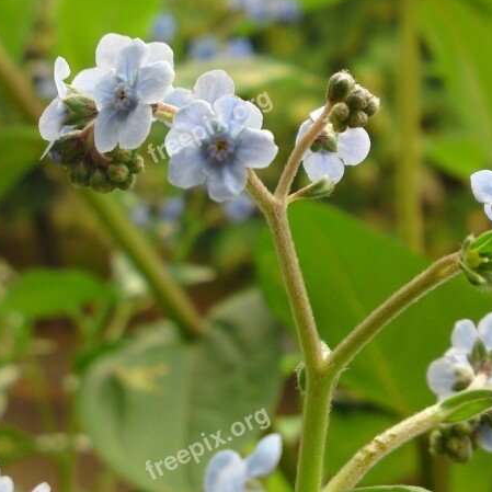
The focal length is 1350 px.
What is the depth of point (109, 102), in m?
0.099
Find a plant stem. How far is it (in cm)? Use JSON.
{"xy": [94, 199], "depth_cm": 18.0}
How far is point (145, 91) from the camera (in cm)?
9.8
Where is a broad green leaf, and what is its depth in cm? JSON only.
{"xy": [359, 290], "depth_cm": 14.9}
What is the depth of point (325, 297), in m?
0.150
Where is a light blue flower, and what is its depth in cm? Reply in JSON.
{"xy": [127, 90], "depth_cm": 9.9}
